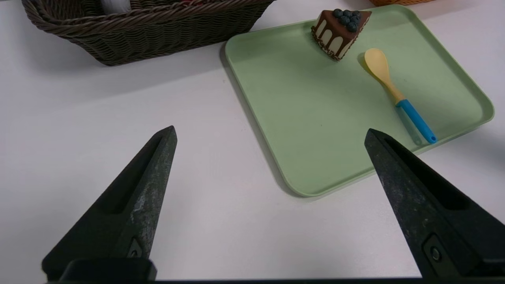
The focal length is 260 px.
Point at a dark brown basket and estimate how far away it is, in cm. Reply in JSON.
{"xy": [167, 27], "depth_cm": 30.6}
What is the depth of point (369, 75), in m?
0.409
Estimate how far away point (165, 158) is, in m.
0.108
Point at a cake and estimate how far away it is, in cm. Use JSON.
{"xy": [337, 28], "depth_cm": 38.0}
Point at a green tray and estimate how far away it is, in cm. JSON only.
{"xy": [318, 101], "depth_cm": 37.3}
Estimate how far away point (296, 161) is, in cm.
32.9
